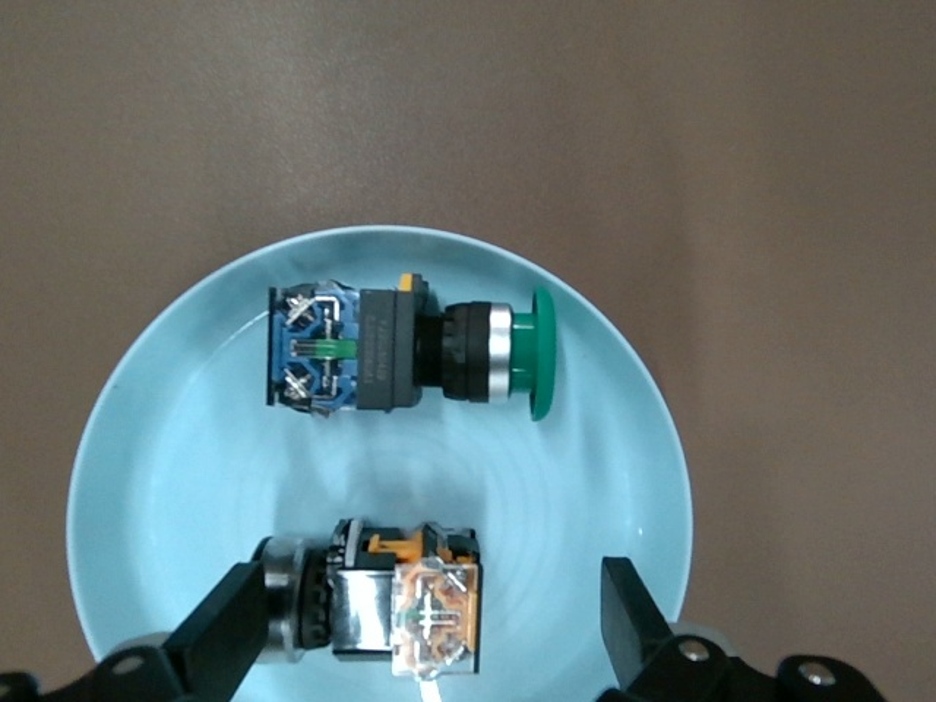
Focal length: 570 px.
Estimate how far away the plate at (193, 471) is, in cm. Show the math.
Physical size ≈ 17.6 cm
Edge pixels: (87, 421), (689, 497)
Size in the image = sqrt((689 - 87)^2 + (497 - 421)^2) = 607 px
Distance from the camera = focal length * physical size / size in the image = 570 * 17.6 / 607 = 16.5 cm
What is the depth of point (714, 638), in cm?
18.6
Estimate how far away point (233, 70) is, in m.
0.176
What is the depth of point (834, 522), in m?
0.192
